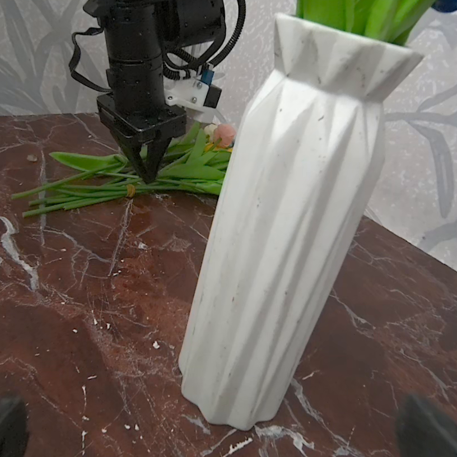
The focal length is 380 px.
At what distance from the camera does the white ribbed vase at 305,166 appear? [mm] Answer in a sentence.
From the viewpoint of this photo, the white ribbed vase at 305,166 is 178 mm away.
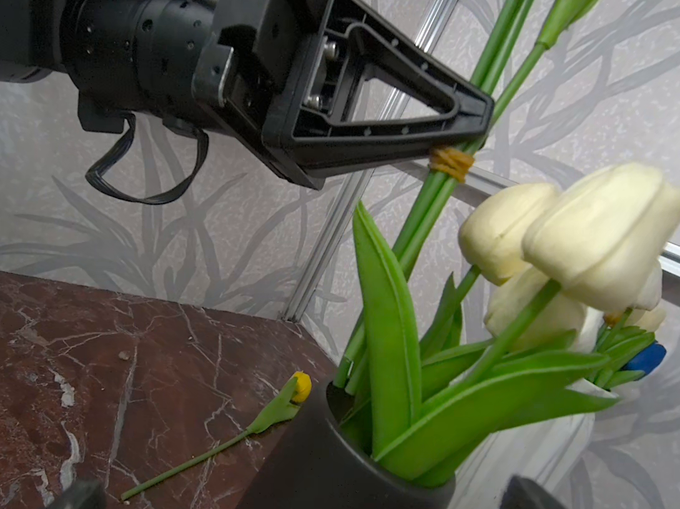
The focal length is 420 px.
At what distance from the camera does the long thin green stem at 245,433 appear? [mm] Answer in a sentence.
From the viewpoint of this photo, the long thin green stem at 245,433 is 481 mm away.
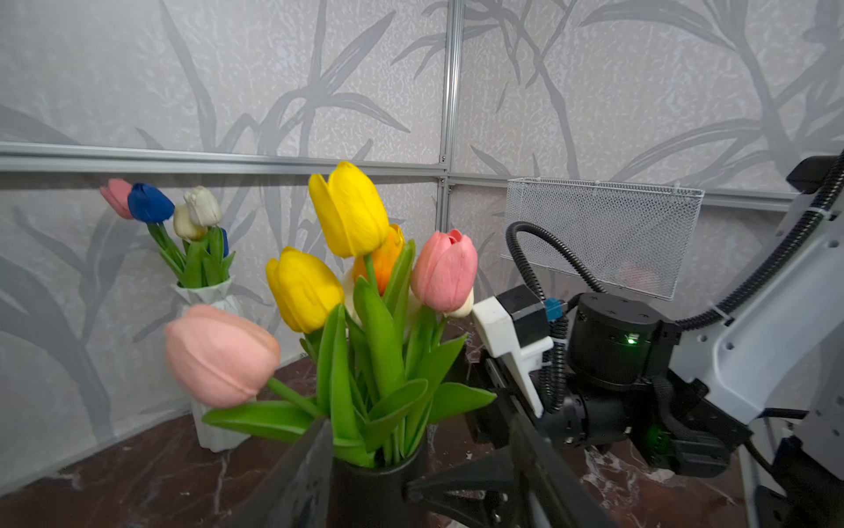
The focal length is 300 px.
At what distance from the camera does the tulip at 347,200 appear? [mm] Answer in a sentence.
From the viewpoint of this photo, the tulip at 347,200 is 153 mm away.
